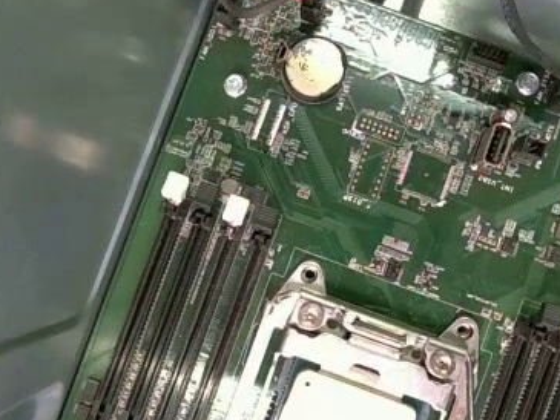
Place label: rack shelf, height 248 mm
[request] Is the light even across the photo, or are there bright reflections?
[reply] There are bright reflections, especially near the top of the circuit board.
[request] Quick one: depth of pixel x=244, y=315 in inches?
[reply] 8.1 in
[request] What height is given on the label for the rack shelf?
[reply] 248 mm
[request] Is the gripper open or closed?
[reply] The gripper can't be seen in this photo, so there's no way to tell.
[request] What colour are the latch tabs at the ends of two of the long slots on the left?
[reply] White
